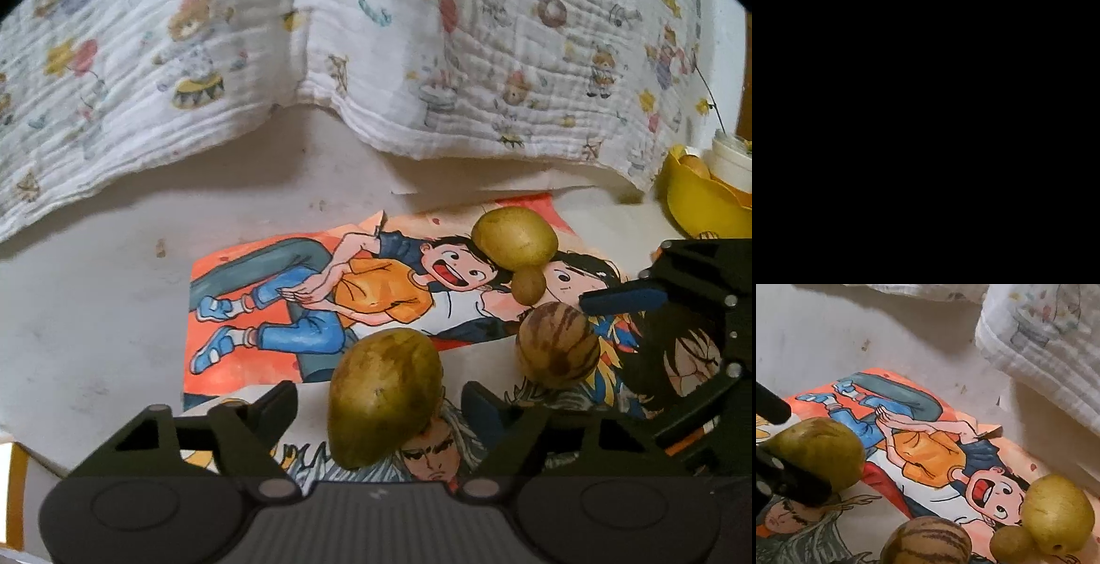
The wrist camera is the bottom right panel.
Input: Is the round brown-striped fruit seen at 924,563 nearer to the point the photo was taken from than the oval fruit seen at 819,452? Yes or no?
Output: Yes.
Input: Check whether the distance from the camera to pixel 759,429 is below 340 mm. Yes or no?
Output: Yes.
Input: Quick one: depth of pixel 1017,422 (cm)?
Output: 31 cm, roughly.
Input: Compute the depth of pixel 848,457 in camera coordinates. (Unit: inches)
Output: 8 in.
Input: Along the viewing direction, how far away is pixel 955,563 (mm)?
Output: Estimated at 139 mm.
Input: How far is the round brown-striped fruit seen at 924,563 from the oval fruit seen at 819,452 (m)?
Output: They're about 0.09 m apart.
